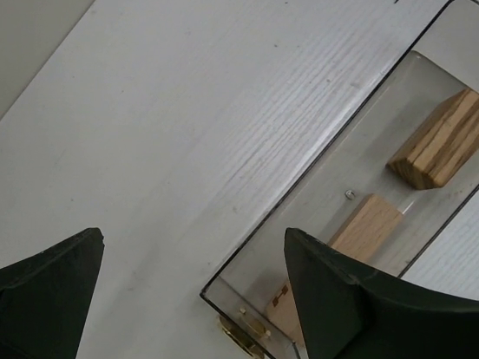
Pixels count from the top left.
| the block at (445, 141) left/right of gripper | right |
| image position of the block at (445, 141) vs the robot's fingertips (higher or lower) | higher |
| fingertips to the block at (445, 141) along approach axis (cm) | 7.8 |
